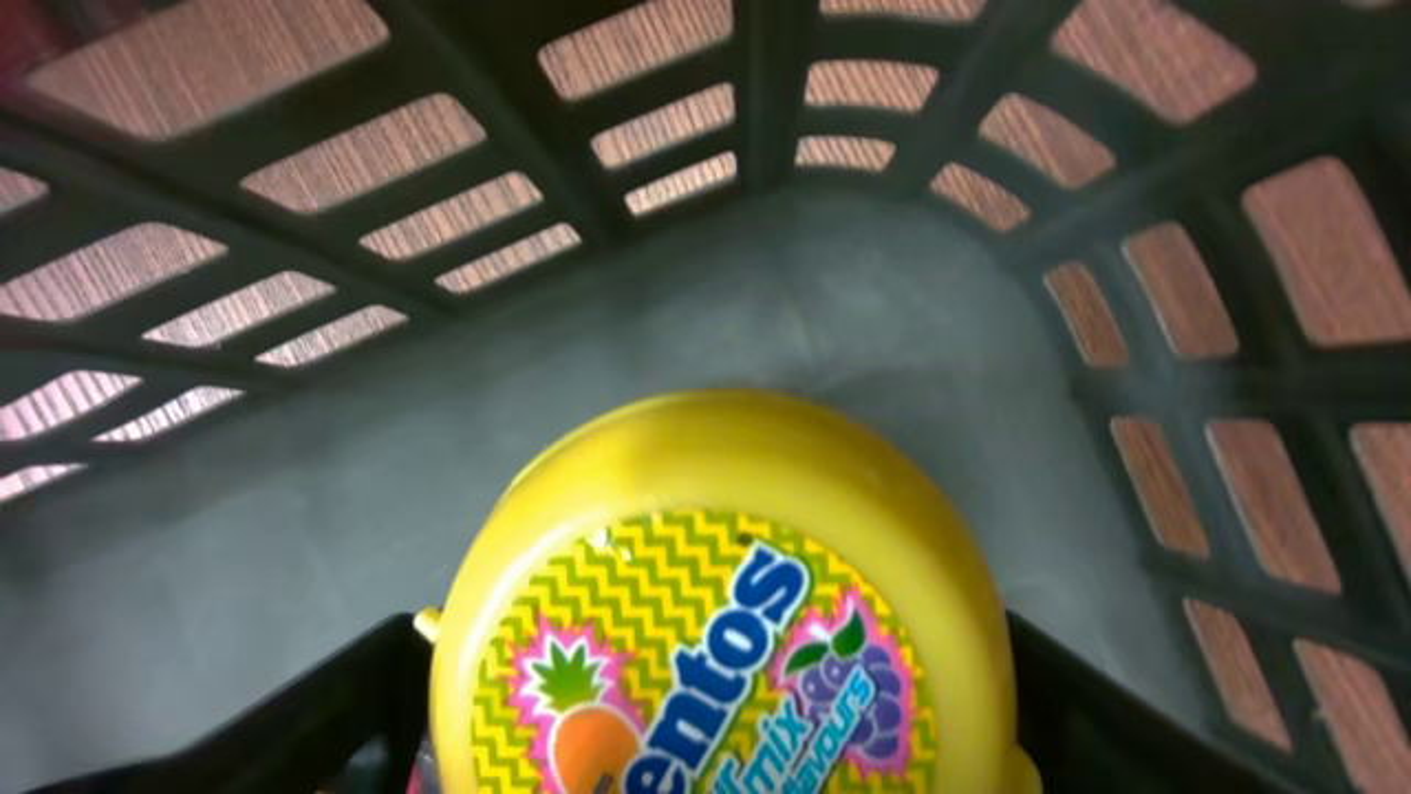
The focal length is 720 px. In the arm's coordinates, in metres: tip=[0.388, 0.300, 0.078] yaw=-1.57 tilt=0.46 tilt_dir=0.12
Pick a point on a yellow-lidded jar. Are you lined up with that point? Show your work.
Yellow-lidded jar: at (722, 625)
Going straight down, the gripper lands at: (699, 651)
Gap right in the picture: about 0.004 m
Gap up in the picture: about 0.015 m
Picture right, in the arm's axes = (cos(yaw), sin(yaw)) = (cos(-1.57), sin(-1.57)) = (0.001, -1.000)
Picture up, in the arm's axes = (-sin(yaw), cos(yaw)) = (1.000, 0.001)
Move = gap right * picture right + gap up * picture up = 0.004 * (0.001, -1.000) + 0.015 * (1.000, 0.001) = (0.015, -0.004) m
New position = tip + move = (0.388, 0.300) + (0.015, -0.004) = (0.403, 0.296) m
Distance to move = sqrt(0.015^2 + (-0.004)^2) = 0.016 m
Lined up (within 0.02 m)? 0.016 < 0.02, so yes
